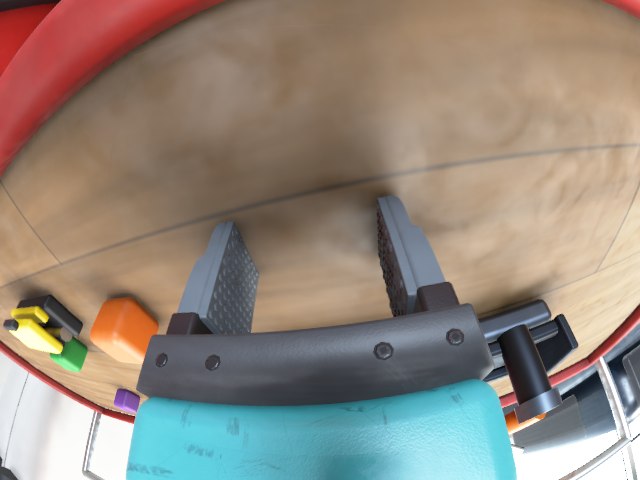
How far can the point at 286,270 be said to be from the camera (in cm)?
14.6

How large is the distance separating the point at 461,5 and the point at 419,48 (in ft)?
0.08

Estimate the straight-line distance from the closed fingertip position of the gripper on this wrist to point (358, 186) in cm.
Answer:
3.6

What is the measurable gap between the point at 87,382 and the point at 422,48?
2.490ft

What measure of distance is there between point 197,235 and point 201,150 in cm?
4.6

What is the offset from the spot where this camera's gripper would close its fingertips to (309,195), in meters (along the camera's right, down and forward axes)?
(0.000, -0.019, -0.017)

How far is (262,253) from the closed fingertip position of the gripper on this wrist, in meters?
0.03

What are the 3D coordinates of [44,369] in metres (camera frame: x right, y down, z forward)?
(-0.801, 0.376, 0.441)

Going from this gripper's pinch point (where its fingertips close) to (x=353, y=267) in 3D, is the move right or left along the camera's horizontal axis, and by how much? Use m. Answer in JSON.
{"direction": "right", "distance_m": 0.022}

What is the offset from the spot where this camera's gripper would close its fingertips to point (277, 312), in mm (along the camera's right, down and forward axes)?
(-23, 47, 42)

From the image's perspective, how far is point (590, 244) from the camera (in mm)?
143

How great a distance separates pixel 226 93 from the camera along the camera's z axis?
0.274ft

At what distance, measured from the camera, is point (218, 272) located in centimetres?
9.8

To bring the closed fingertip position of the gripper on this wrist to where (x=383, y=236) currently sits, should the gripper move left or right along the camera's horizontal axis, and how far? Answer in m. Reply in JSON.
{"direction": "right", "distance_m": 0.030}

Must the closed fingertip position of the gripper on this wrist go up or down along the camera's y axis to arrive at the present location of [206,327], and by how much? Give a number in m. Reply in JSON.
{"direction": "down", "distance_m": 0.031}

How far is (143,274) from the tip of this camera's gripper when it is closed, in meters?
0.11

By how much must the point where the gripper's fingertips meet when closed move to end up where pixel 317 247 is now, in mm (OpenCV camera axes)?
(3, 4, 3)

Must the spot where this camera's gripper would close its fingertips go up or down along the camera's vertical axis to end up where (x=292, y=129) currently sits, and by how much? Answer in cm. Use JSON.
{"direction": "up", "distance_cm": 4.0}

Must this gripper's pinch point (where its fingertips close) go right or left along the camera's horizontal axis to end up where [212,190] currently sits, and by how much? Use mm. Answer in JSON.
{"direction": "left", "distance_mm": 42}

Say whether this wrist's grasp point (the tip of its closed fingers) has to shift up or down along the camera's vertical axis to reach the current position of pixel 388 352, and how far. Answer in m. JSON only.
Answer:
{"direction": "down", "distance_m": 0.026}
